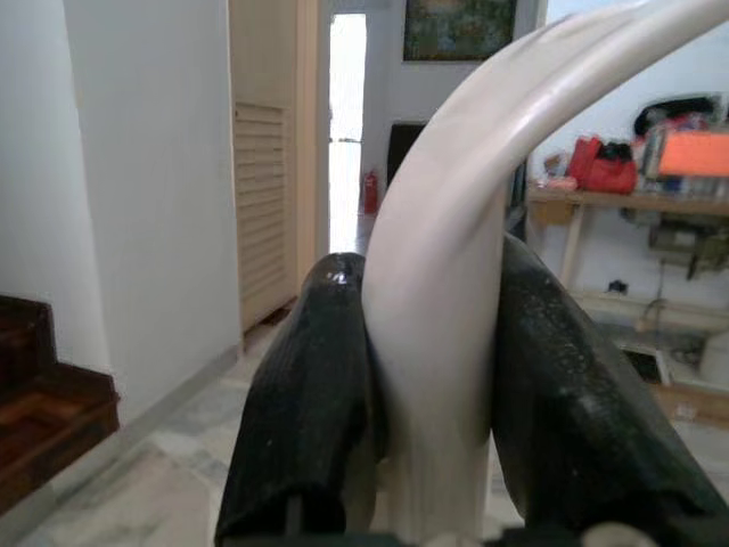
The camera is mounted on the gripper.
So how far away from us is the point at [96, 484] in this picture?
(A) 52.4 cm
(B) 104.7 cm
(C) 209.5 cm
B

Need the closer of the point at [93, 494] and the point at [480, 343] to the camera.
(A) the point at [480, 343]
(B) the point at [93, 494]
A

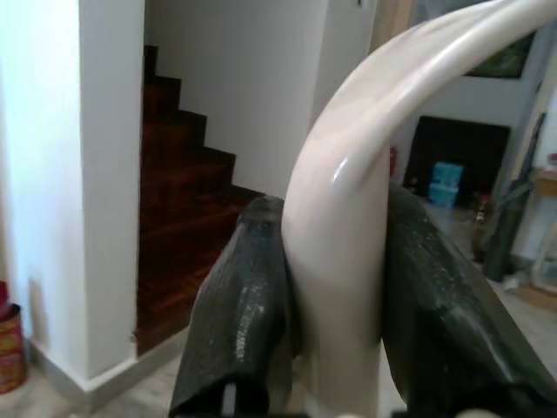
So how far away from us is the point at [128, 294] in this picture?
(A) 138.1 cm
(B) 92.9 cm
B

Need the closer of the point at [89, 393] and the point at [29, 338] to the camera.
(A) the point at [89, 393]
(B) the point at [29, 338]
A

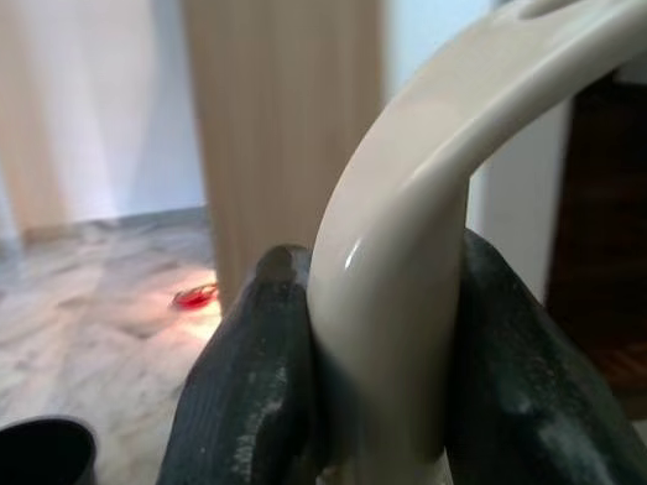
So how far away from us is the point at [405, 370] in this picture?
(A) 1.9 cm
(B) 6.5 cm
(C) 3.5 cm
B

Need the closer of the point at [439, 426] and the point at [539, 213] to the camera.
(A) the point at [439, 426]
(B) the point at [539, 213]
A

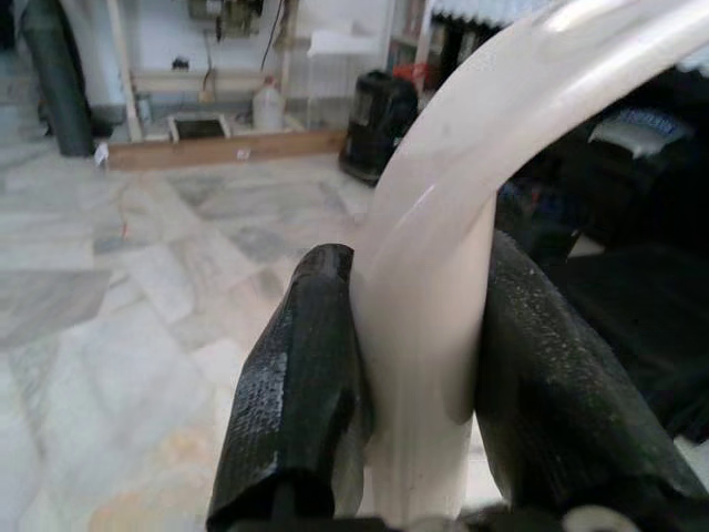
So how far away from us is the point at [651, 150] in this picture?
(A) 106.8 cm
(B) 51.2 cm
A

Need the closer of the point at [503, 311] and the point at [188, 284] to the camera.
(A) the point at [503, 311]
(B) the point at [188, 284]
A

